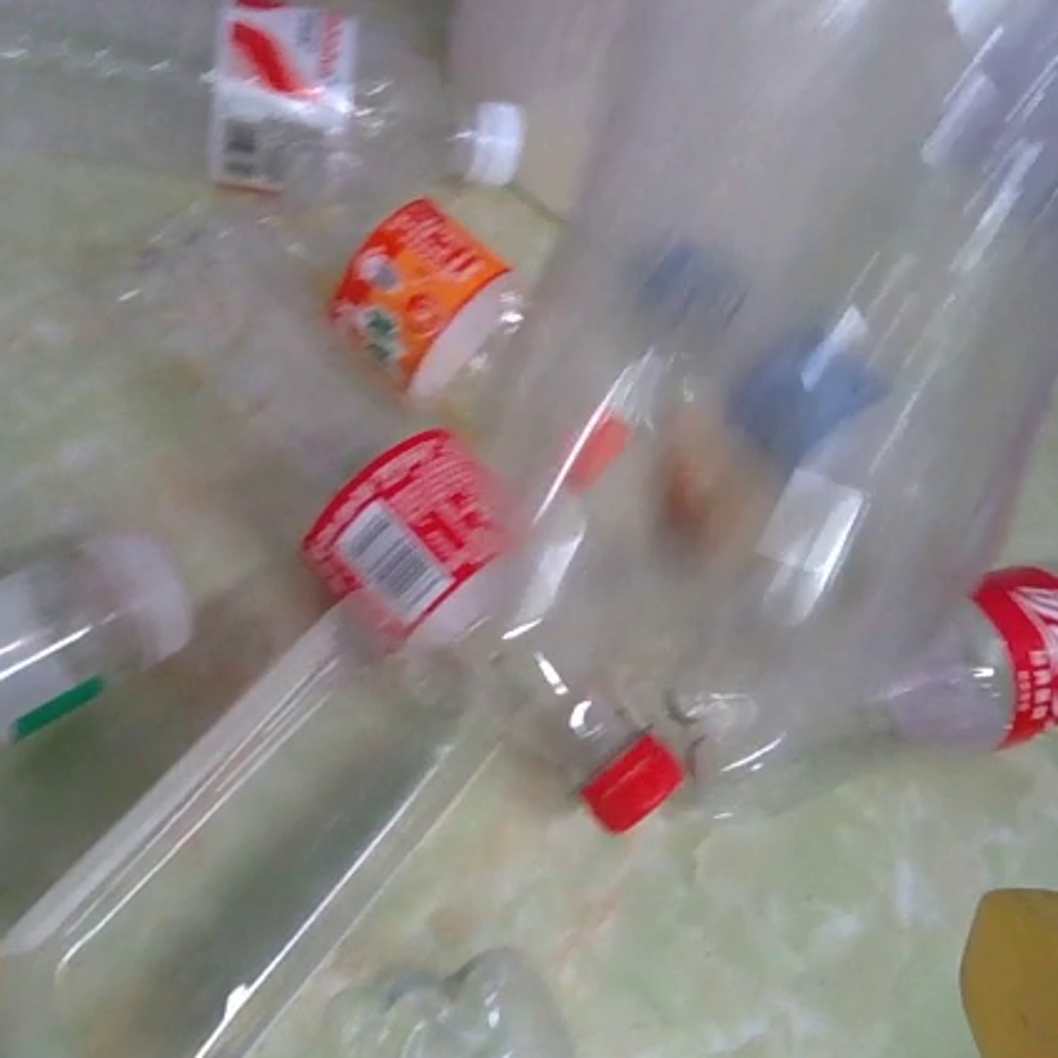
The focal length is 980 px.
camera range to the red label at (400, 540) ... 28.2 centimetres
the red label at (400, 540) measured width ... 5.8 centimetres
